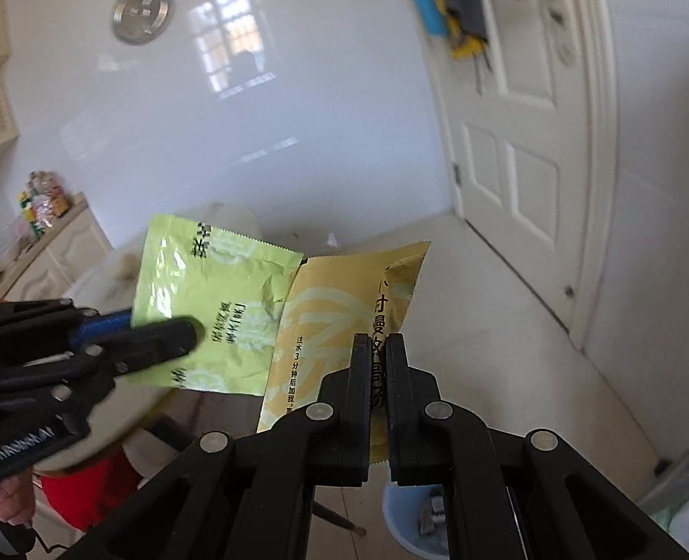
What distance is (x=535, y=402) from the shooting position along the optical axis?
710mm

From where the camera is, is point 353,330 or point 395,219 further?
point 395,219

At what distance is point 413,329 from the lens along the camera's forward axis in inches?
40.41

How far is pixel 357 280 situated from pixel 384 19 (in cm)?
126.0

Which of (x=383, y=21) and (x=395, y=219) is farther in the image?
(x=395, y=219)

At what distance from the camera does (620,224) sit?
47.5cm

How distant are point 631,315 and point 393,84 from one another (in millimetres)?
1094

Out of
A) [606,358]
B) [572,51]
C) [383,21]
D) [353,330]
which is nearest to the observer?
[353,330]

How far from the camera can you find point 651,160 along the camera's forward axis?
0.336m

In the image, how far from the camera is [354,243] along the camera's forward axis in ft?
4.869

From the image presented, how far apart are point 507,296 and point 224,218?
0.879 meters

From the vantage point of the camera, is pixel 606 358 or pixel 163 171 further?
pixel 163 171

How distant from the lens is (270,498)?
5.2 cm

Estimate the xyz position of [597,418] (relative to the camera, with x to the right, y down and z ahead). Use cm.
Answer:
(59.3, 34.7, 60.0)

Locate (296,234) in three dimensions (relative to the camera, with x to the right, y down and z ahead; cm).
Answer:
(-20.4, -19.0, 141.0)

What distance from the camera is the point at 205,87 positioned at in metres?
1.007

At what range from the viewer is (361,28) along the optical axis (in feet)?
3.182

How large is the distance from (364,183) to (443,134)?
14.88 inches

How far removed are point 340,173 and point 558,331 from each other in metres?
0.969

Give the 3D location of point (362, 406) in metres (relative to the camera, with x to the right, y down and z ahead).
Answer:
(0.004, 0.032, 0.082)

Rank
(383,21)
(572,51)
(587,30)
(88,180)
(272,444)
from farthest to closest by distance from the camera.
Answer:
(88,180) → (383,21) → (572,51) → (587,30) → (272,444)

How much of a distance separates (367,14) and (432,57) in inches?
11.36

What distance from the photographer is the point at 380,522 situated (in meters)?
0.609
